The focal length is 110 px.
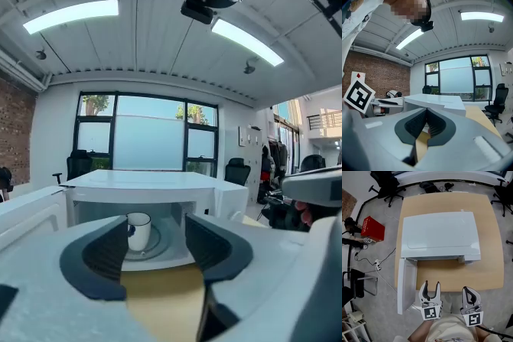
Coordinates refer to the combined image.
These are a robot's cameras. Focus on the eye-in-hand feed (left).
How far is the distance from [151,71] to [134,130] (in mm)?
1303

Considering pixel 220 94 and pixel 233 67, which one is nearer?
pixel 233 67

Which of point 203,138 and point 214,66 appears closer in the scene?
point 214,66

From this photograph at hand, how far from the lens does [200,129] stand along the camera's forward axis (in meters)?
2.674

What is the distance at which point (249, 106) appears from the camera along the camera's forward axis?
8.955 feet

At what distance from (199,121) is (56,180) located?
3.551 meters

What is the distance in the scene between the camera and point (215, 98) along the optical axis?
252.4cm

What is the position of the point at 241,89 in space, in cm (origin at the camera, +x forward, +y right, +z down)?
(230.6, 181.1, -193.2)

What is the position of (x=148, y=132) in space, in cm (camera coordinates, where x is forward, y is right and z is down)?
(234.6, -46.3, -83.8)

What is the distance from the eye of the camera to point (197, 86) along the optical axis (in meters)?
2.188

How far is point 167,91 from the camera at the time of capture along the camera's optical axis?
2212 mm

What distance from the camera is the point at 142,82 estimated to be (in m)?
1.970

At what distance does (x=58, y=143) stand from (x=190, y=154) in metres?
2.956

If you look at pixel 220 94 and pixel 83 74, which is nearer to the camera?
pixel 83 74

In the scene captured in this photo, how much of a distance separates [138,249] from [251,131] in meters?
3.383

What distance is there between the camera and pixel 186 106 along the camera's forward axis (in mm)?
2506

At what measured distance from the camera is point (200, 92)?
240.0 cm
